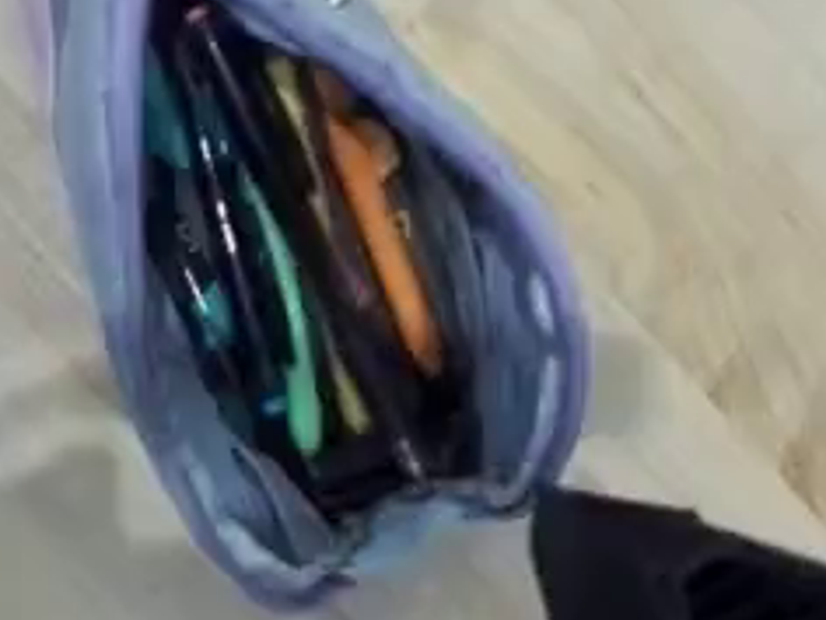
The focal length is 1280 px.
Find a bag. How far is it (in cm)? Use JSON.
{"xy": [302, 274], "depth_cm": 35.8}
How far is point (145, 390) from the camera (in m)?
0.30
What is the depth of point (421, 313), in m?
0.37
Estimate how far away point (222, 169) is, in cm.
35.5
